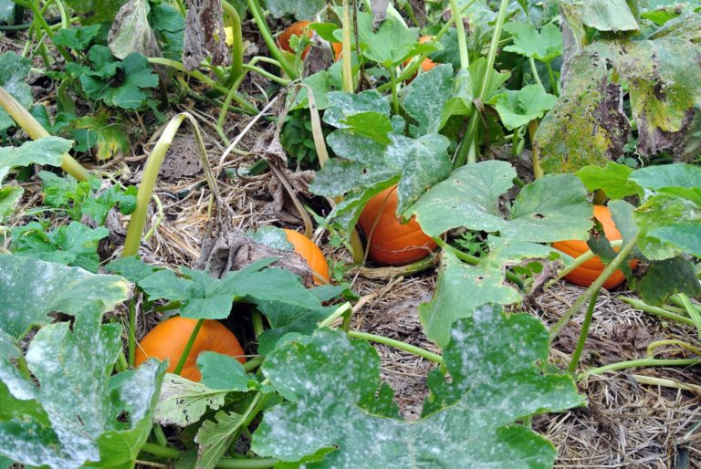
From where the picture was taken, the pumpkin at [178, 339] is about 2.11 m away.
Taking its longest dimension, the leaf with powdery mildew at [433, 438] measures about 0.47 m.
A ruler laid along the pumpkin at [178, 339] would read about 0.20 m.
